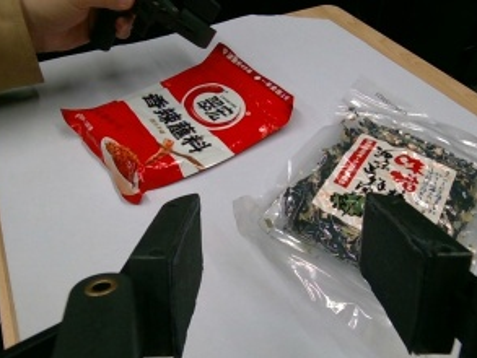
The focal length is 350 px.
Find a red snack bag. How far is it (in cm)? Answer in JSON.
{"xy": [160, 134], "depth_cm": 36.7}
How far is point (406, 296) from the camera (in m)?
0.076
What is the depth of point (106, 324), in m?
0.057
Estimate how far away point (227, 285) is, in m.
0.274
